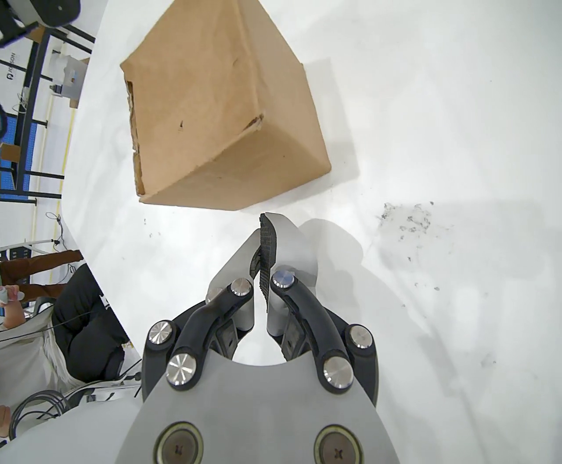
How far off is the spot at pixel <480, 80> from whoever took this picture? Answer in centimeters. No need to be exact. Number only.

9

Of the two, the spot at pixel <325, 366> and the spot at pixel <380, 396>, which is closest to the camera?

spot at pixel <325, 366>

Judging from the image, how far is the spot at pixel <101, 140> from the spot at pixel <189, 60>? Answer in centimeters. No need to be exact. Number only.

33

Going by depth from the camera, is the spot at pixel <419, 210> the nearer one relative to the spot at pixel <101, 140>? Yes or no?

yes

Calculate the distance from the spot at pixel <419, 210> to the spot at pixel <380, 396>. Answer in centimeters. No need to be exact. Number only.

10

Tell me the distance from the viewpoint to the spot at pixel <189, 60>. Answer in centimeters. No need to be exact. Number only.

8

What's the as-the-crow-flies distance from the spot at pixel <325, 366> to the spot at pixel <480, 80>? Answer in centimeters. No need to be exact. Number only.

14

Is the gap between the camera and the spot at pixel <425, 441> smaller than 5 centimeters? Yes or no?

no

